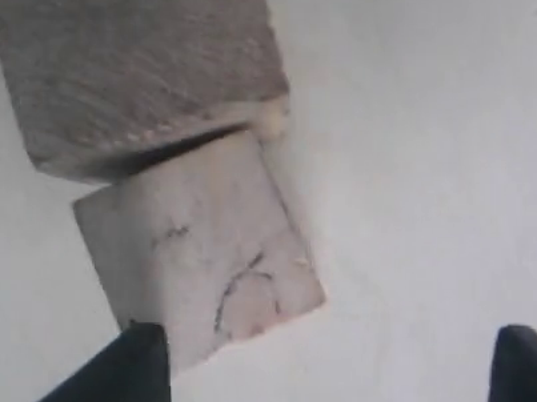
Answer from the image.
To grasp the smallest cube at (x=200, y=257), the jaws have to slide left.
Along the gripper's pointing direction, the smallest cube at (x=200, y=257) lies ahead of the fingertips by 1.3 centimeters.
